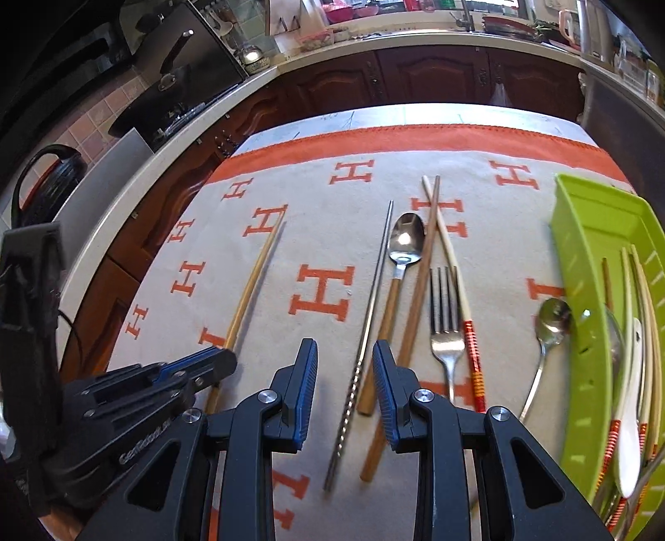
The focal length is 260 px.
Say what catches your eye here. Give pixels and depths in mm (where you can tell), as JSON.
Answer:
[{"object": "twisted steel chopstick", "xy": [368, 320], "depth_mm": 164}, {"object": "slotted green plastic tray", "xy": [582, 266]}]

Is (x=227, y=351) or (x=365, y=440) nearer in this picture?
(x=365, y=440)

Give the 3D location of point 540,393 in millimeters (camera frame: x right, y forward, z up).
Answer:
(116, 108, -63)

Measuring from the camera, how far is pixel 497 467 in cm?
4.7

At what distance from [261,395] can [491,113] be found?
0.45 m

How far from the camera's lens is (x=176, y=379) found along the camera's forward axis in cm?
11.0

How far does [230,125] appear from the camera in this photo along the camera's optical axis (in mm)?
539

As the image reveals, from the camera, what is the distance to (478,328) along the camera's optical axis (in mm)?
142

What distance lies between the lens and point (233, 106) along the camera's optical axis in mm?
516

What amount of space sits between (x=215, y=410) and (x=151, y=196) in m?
0.45

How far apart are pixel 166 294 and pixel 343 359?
23.6 centimetres

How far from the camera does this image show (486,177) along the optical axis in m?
0.20

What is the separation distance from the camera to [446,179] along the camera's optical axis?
216 mm

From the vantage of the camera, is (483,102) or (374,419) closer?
(374,419)

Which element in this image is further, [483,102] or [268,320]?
[483,102]

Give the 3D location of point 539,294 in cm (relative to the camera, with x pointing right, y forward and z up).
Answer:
(13.5, 13.8, -0.6)

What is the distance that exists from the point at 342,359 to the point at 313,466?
7.2 centimetres

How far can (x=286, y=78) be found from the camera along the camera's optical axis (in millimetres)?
681
